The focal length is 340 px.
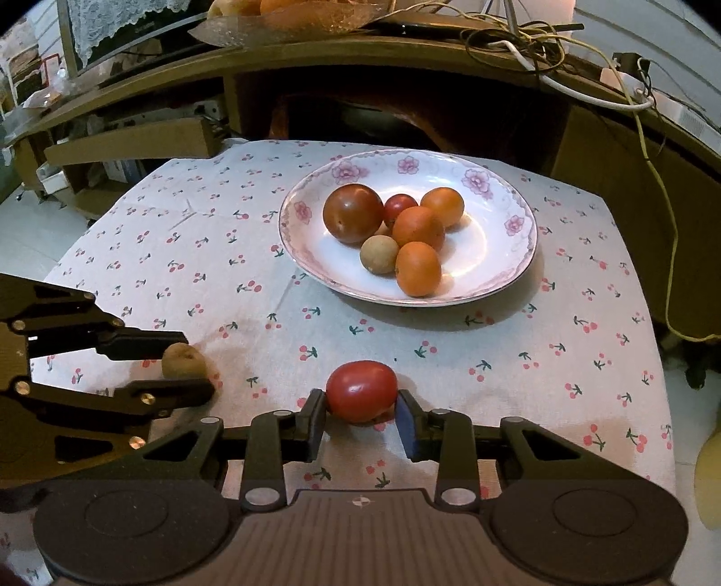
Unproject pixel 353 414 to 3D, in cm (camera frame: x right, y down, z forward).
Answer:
(-0.4, 4.0, 13.2)

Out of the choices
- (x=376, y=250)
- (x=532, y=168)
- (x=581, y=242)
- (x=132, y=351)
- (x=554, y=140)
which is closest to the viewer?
(x=132, y=351)

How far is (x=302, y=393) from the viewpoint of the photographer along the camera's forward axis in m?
0.175

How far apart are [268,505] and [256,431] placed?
3.2 centimetres

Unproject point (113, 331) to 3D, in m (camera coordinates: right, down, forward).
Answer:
(-0.135, 0.008, 0.143)

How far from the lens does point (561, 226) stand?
0.255 metres

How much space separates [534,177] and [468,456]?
1.103ft

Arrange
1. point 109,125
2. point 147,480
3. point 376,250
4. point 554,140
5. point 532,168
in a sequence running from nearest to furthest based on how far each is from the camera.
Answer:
point 147,480
point 376,250
point 554,140
point 532,168
point 109,125

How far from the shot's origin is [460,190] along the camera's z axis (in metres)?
0.262

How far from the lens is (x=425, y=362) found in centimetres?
18.3

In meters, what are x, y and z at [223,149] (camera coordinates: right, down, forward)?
(-0.186, -0.220, 0.373)

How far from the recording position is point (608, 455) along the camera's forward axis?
13.5 cm

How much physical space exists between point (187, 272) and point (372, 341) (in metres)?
0.159

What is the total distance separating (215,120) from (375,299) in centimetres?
39.4

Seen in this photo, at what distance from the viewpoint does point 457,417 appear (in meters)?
0.094

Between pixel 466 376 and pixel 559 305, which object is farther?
pixel 559 305

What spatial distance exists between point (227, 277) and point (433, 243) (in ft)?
0.487

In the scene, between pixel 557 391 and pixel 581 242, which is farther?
pixel 581 242

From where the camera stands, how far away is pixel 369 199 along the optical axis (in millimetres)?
211

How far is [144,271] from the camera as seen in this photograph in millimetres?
239

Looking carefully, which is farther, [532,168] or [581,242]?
[532,168]

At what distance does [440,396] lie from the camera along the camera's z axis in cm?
16.9

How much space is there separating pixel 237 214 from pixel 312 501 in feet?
0.913
